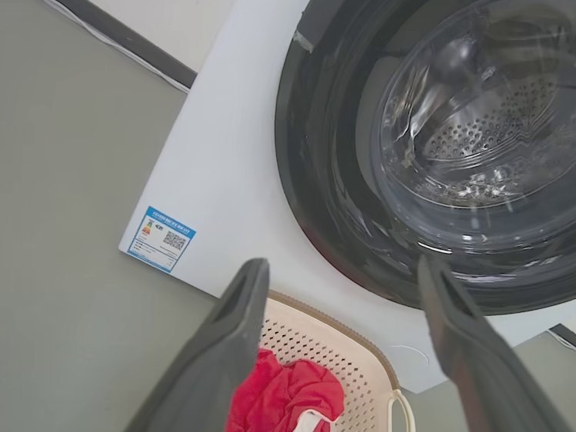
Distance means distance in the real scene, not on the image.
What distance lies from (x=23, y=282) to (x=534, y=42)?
66.6cm

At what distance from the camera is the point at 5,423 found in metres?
0.424

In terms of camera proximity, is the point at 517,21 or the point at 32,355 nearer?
the point at 517,21

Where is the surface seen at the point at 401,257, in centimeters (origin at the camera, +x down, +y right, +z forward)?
(5.6, 15.6, 50.4)

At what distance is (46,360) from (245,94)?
39.1 centimetres

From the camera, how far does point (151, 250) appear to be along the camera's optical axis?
57.1 cm

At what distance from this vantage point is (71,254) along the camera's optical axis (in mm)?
588

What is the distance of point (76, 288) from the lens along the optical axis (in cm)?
55.7

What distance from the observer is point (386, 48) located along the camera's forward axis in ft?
1.213

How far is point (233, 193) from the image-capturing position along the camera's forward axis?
1.605ft

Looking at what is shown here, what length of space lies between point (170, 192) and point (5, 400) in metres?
0.289

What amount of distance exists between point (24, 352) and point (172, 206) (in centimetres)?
23.9

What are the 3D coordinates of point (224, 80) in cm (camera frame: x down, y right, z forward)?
(-13.7, -6.2, 40.5)

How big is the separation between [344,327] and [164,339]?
26.6 cm

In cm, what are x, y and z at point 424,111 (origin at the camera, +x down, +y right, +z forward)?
(-12.4, 16.0, 43.2)

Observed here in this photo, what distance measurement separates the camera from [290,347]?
0.577 m

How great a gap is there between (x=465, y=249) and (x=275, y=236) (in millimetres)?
274

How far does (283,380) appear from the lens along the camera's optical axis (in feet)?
1.750

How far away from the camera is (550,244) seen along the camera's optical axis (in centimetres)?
47.9

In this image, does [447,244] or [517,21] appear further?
[447,244]
